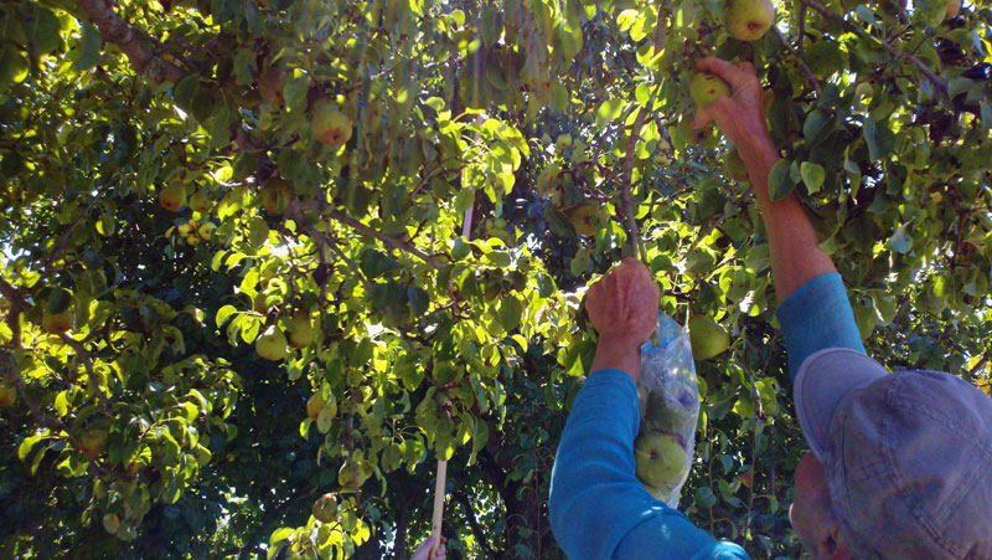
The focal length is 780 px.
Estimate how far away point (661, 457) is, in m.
1.475
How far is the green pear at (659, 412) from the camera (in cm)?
150.0
